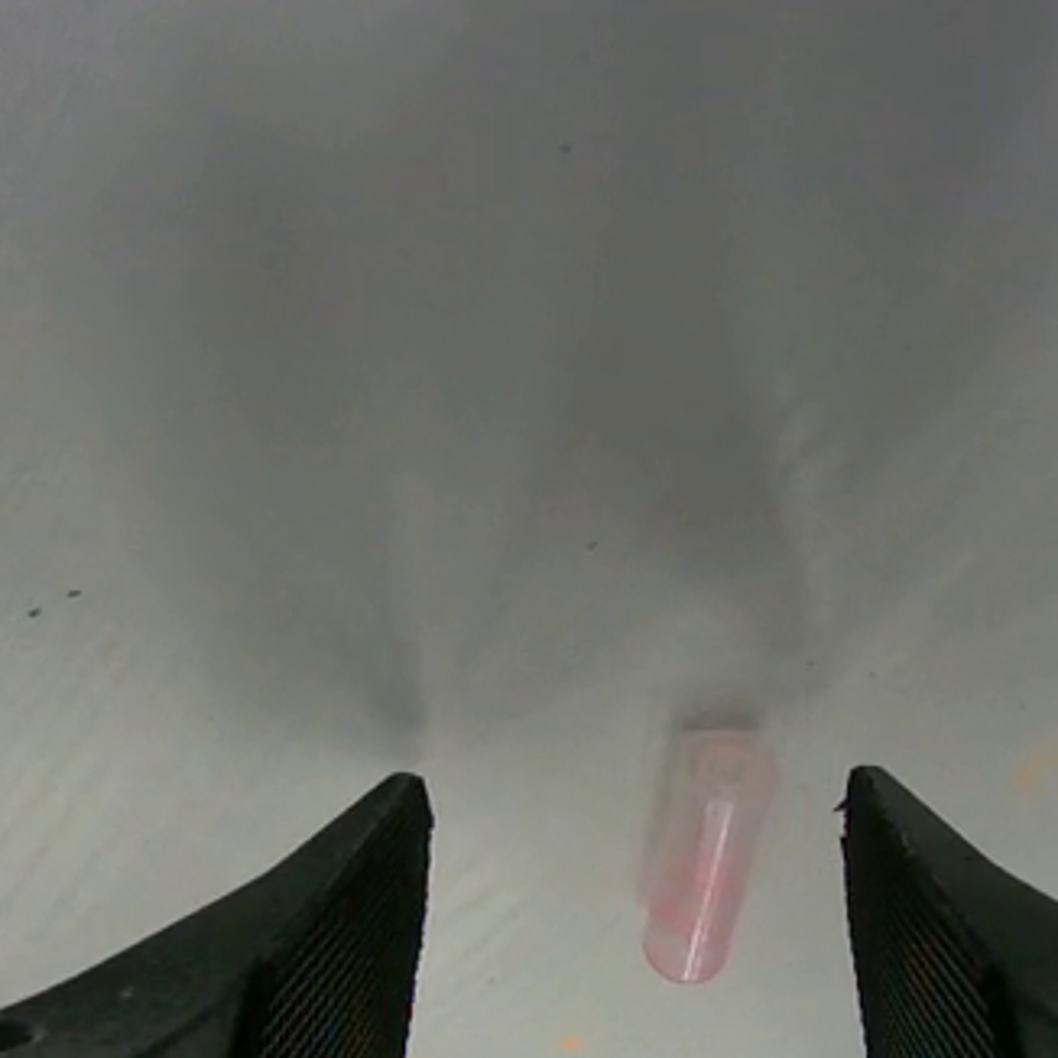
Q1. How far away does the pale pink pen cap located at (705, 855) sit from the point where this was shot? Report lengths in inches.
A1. The camera sees the pale pink pen cap located at (705, 855) at a depth of 7.0in.

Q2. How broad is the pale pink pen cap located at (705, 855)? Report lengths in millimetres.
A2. The estimated width of the pale pink pen cap located at (705, 855) is 16mm.

